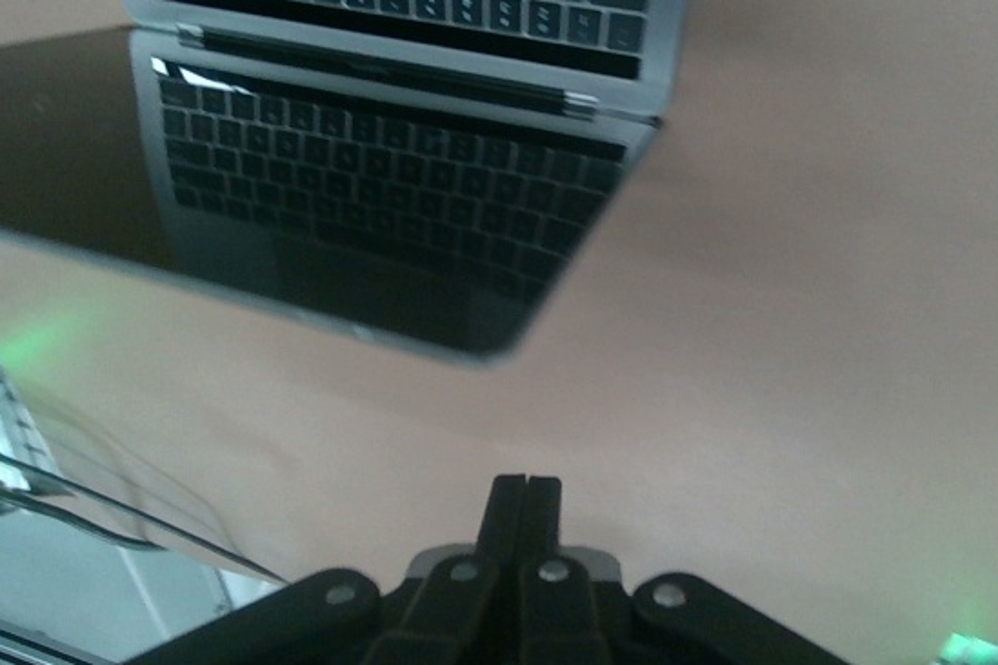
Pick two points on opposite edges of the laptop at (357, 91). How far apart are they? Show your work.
Real size ≈ 24.2 cm
Edges: (135, 91), (671, 91)
Size in the image = 671 - 135 = 536 px
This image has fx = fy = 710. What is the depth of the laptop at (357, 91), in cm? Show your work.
Depth = focal length * real size / size in the image = 710 * 24.2 / 536 = 32.1 cm
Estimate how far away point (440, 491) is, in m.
0.547
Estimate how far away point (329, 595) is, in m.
0.107
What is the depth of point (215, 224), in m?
0.214
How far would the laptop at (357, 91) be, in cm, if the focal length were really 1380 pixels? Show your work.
Depth = focal length * real size / size in the image = 1380 * 24.2 / 536 = 62.3 cm
